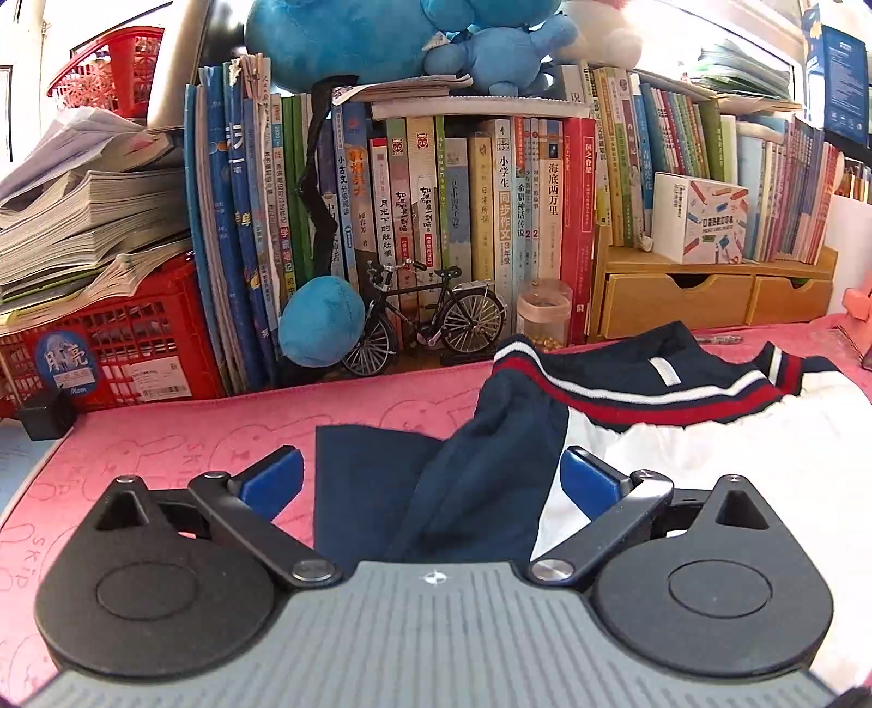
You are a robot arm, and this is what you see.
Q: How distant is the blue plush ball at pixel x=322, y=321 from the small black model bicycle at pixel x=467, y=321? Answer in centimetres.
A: I'd say 14.2 centimetres.
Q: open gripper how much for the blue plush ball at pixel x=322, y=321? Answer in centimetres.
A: 7.5 centimetres, roughly.
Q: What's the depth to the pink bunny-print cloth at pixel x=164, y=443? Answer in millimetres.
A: Looks like 276 millimetres.
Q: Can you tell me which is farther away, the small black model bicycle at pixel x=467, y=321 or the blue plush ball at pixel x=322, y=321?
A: The farther one is the small black model bicycle.
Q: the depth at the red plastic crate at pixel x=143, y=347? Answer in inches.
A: 11.8 inches from the camera.
